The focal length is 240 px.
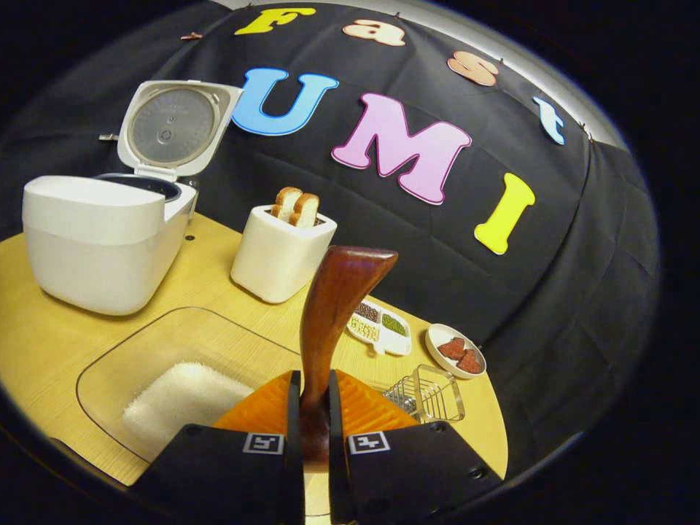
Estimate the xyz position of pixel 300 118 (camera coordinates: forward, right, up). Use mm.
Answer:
(564, -128, 497)

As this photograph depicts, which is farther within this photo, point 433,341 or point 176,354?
point 433,341

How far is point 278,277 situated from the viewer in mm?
371

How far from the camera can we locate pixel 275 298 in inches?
15.23

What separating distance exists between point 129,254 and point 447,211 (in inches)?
28.92

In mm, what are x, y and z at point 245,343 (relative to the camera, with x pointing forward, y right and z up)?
(282, -142, -129)

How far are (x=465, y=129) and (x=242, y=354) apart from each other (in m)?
0.863

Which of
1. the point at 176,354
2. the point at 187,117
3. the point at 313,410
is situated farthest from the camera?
the point at 187,117

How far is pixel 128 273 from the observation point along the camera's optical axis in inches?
6.45

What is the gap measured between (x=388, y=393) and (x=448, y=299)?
0.557 m

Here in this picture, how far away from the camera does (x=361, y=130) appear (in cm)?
57.8

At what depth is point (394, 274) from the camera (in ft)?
2.351

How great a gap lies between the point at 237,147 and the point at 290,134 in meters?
0.181

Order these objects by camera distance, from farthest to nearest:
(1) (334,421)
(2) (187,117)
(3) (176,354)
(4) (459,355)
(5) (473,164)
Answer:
(5) (473,164)
(4) (459,355)
(2) (187,117)
(3) (176,354)
(1) (334,421)

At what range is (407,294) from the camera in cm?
73.8

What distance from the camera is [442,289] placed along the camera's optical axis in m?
0.728

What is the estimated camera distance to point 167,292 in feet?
0.924

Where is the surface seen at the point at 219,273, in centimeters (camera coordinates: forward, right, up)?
(39.8, -25.1, -2.4)

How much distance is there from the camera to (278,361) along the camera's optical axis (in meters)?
0.281

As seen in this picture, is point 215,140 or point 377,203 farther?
point 377,203

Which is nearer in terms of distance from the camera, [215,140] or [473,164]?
[215,140]

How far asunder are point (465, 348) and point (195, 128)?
0.842 m

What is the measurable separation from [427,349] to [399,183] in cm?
50.3
